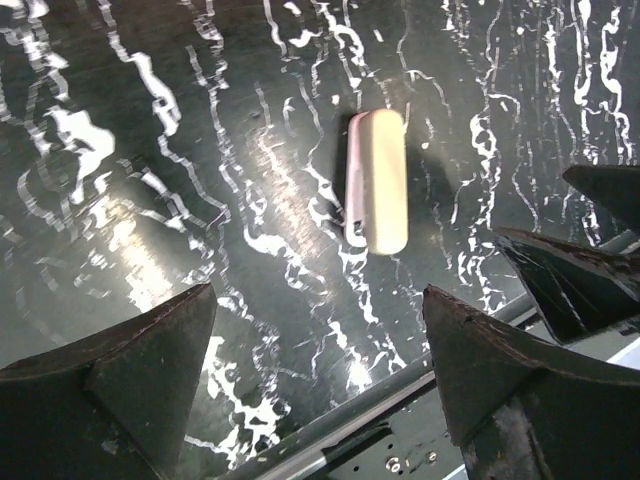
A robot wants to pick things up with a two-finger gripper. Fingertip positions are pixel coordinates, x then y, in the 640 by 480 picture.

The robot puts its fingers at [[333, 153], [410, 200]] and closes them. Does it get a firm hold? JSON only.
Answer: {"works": true}

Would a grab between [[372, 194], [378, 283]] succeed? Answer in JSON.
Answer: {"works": false, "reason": "finger_hits_object"}

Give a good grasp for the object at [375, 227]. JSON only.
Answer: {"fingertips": [[330, 180], [413, 185]]}

